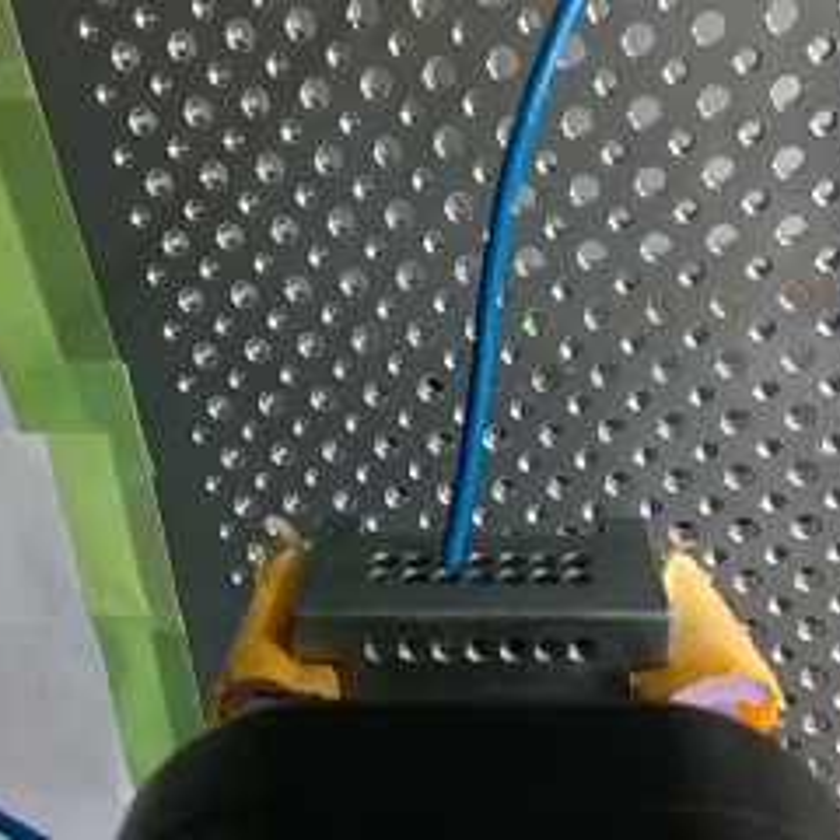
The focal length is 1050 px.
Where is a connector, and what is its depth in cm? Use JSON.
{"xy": [481, 586], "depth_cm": 11.8}
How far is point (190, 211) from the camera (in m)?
0.356
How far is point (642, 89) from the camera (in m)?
0.310
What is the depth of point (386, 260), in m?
0.347
